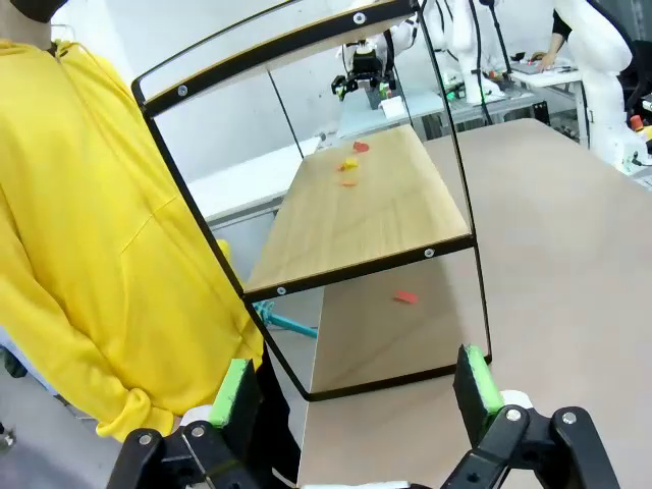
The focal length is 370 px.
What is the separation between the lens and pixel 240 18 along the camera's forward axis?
2716 millimetres

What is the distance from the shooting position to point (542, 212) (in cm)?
52.8

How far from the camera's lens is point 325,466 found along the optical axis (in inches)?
12.45

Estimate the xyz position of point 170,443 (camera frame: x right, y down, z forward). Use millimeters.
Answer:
(-48, 53, 92)

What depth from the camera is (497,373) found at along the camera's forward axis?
0.34m

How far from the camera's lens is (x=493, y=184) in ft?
2.14

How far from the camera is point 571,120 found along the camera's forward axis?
288.2 cm

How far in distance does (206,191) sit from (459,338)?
123.4 cm

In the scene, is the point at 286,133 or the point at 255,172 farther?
the point at 286,133

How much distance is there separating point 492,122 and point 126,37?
2.02 m

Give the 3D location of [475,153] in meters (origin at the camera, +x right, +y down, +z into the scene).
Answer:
(0.339, -0.264, 0.809)

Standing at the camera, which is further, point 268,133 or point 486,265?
point 268,133

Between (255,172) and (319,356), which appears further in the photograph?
(255,172)

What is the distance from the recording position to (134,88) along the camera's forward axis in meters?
0.22

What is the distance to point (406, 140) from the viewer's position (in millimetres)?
518

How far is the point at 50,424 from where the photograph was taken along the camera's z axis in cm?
157.3

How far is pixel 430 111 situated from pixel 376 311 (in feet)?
4.91

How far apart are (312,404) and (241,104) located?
3008mm

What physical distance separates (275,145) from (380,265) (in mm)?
3326

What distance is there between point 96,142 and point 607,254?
0.74m

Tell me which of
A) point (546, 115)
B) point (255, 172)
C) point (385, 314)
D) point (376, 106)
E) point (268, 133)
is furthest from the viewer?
point (268, 133)

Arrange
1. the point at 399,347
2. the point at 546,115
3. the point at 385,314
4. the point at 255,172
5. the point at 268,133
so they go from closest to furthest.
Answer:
the point at 399,347, the point at 385,314, the point at 255,172, the point at 546,115, the point at 268,133

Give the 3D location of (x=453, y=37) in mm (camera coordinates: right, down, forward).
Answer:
(594, -1116, 1512)
